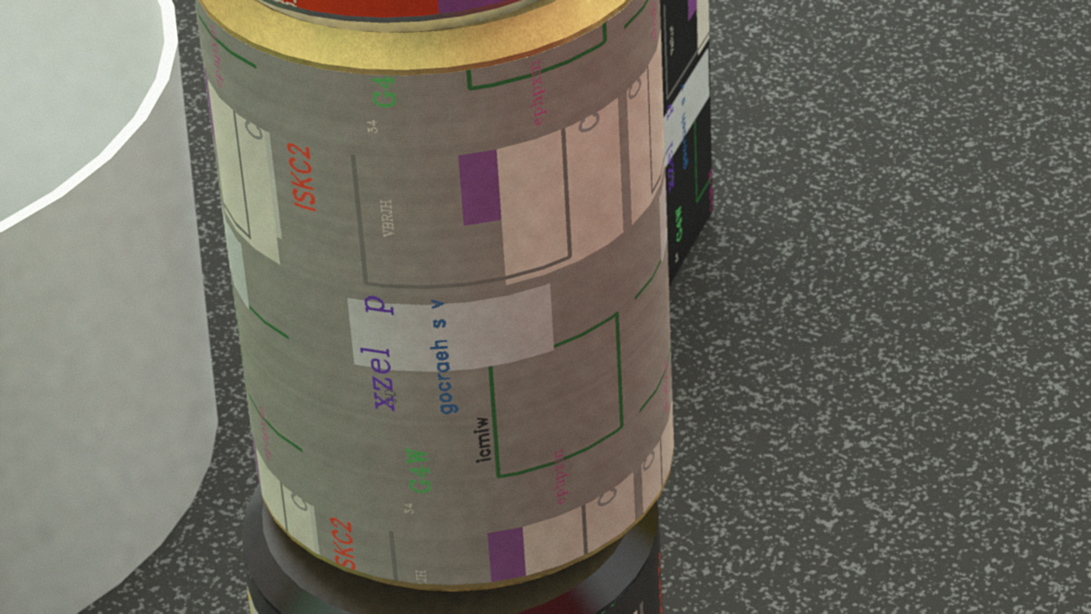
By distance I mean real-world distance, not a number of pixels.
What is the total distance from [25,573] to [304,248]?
267 millimetres

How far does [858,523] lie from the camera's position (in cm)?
76.1

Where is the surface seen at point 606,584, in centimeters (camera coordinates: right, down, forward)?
(1.0, 4.8, 52.9)

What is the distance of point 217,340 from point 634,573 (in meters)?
0.323

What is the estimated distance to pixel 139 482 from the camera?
750 millimetres

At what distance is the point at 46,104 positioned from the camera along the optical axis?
0.839 meters

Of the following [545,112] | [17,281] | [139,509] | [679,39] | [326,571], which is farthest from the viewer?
[679,39]

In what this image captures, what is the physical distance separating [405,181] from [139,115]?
253mm

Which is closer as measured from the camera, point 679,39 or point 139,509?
point 139,509

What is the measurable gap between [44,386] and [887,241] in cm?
26.2

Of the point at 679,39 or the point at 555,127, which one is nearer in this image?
the point at 555,127

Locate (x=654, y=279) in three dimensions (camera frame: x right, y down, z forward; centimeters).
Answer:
(1.8, -0.5, 51.3)

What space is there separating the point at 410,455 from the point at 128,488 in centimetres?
25.6

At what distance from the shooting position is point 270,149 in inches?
18.90

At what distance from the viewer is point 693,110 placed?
0.840m

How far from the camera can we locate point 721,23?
3.152 ft

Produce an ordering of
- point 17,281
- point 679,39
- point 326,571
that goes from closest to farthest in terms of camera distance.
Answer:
point 326,571, point 17,281, point 679,39

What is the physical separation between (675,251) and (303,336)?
0.355 m

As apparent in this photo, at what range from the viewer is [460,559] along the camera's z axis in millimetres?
516

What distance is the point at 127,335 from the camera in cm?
72.7

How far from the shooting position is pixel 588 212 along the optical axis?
19.18 inches

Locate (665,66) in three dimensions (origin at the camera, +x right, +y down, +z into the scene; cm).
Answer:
(3.1, -6.3, 80.7)

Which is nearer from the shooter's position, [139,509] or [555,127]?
[555,127]
